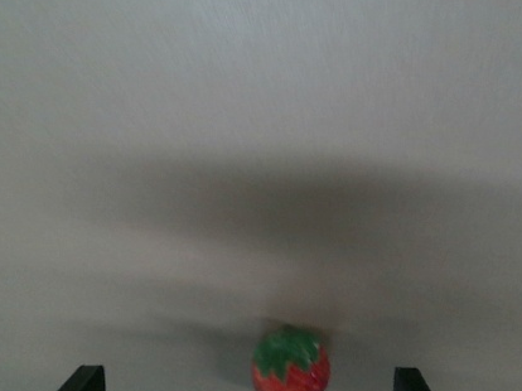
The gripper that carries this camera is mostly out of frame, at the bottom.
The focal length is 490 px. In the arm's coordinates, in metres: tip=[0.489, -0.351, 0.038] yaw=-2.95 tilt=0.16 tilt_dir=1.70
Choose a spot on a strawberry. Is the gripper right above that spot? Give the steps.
Strawberry: pixel (290, 358)
Where the gripper would land: (258, 314)
Gap right in the picture ~ 0.014 m
Gap up in the picture ~ -0.009 m
Picture right, in the arm's axes = (cos(yaw), sin(yaw)) = (cos(-2.95), sin(-2.95)) = (-0.982, -0.190)
Picture up, in the arm's axes = (-sin(yaw), cos(yaw)) = (0.190, -0.982)
Move = gap right * picture right + gap up * picture up = 0.014 * (-0.982, -0.190) + (-0.009) * (0.190, -0.982) = (-0.015, 0.006) m
Goal = tip + move = (0.489, -0.351) + (-0.015, 0.006) = (0.474, -0.345) m
Length of the move = sqrt((-0.015)**2 + 0.006**2) = 0.016 m
Lined up (within 0.02 m)? 0.016 < 0.02, so yes
